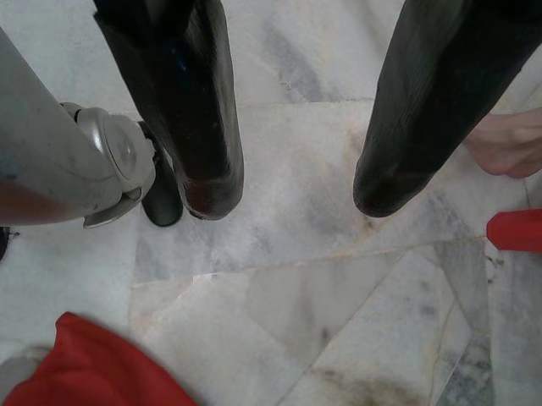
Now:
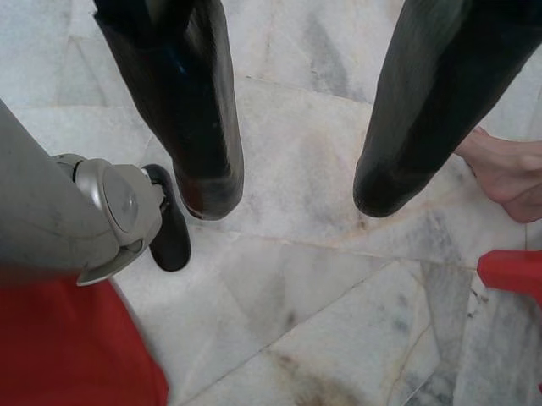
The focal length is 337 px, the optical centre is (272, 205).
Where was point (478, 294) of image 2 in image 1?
[493, 259]
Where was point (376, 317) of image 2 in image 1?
[403, 309]
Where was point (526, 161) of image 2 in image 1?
[518, 133]
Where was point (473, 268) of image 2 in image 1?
[483, 235]
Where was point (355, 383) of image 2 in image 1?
[399, 375]
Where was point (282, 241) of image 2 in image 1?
[297, 264]
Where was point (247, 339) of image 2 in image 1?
[289, 366]
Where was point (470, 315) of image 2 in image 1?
[490, 281]
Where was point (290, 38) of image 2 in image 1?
[251, 54]
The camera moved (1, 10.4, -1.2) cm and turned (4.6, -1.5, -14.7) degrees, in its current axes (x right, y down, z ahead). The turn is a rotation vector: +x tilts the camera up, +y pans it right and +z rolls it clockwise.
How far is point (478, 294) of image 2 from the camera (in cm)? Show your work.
Match in image 1: (493, 259)
Lens distortion: small
Corrected for the turn = (493, 259) rotated by (-4.6, 1.5, 14.7) degrees = (486, 346)
Disparity in y = 346 - 294 = 52 px
Pixels from centre = 346 - 205 = 141 px
Depth = (focal length * move down - pixels from centre * move ahead) / disparity = (337 * 10.4 - 141 * (-1.2)) / 52 = (3504.8 - (-169.2)) / 52 = 3674 / 52 = 70.7 cm
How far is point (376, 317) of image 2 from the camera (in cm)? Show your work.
Match in image 1: (403, 309)
Lens distortion: small
Corrected for the turn = (403, 309) rotated by (-4.6, 1.5, 14.7) degrees = (382, 373)
Disparity in y = 373 - 317 = 56 px
Pixels from centre = 373 - 205 = 168 px
Depth = (focal length * move down - pixels from centre * move ahead) / disparity = (337 * 10.4 - 168 * (-1.2)) / 56 = (3504.8 - (-201.6)) / 56 = 3706.4 / 56 = 66.2 cm
